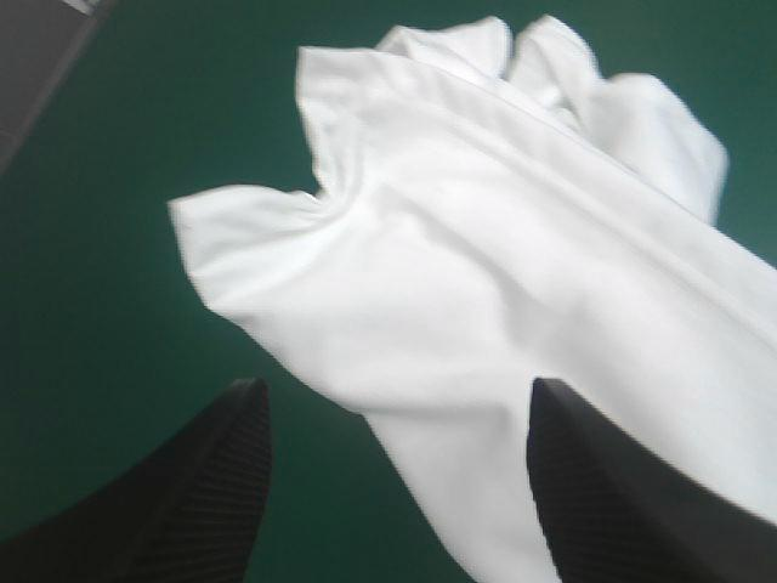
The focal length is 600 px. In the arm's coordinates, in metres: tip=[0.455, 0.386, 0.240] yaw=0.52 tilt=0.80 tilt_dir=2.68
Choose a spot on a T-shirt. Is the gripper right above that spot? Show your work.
T-shirt: at (486, 266)
Going straight down, the gripper lands at: (559, 431)
Gap right in the picture ≈ -0.030 m
Gap up in the picture ≈ 0.071 m
Picture right, in the arm's axes = (cos(yaw), sin(yaw)) = (cos(0.52), sin(0.52)) = (0.868, 0.497)
Picture up, in the arm's axes = (-sin(yaw), cos(yaw)) = (-0.497, 0.868)
Move = gap right × picture right + gap up × picture up = -0.030 × (0.868, 0.497) + 0.071 × (-0.497, 0.868) = (-0.061, 0.047) m
New position = tip + move = (0.455, 0.386) + (-0.061, 0.047) = (0.394, 0.433) m
Distance to move = √((-0.061)² + 0.047²) = 0.077 m
Lined up (within 0.02 m)? 0.077 ≥ 0.02, so no
